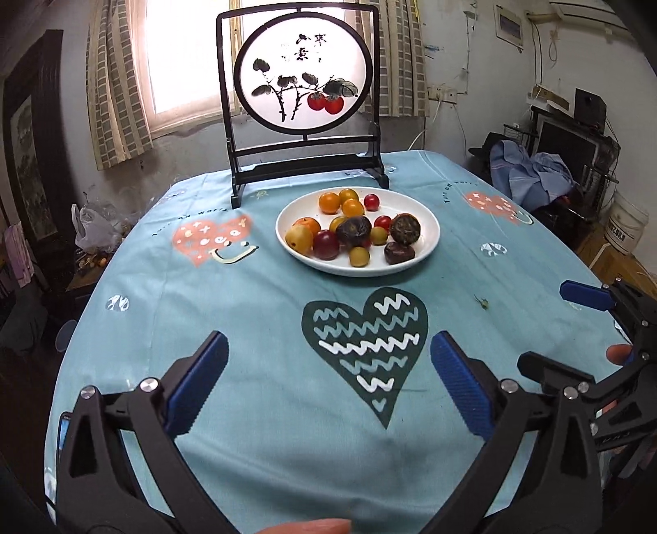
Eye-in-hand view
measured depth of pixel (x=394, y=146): 1.154 m.
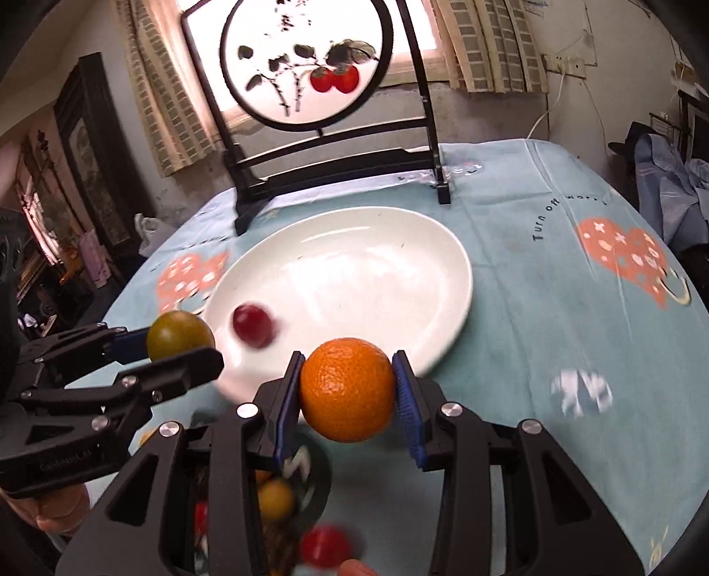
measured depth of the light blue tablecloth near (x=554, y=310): 0.173 m.
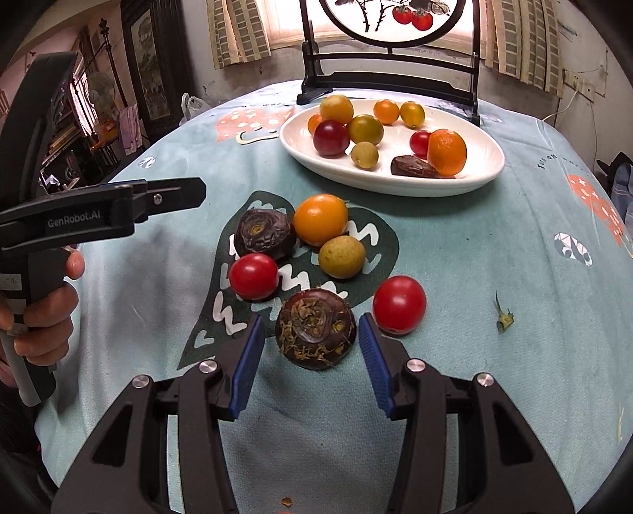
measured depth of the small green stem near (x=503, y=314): 0.112 m.
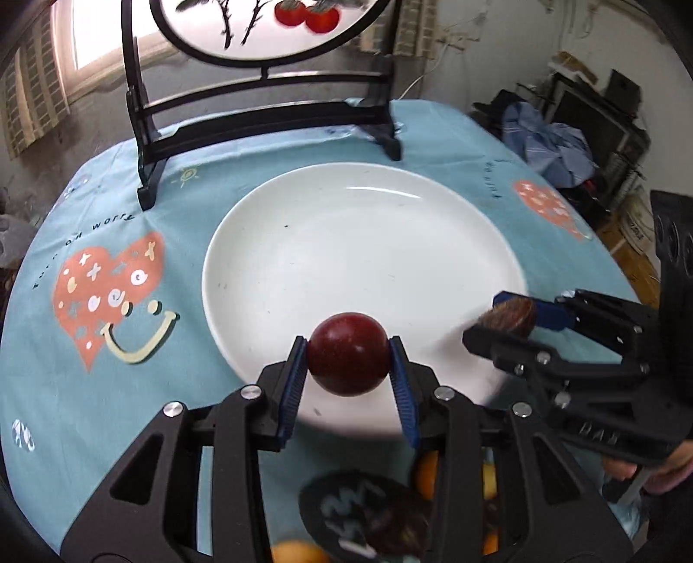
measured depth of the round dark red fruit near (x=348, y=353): 0.103 m.
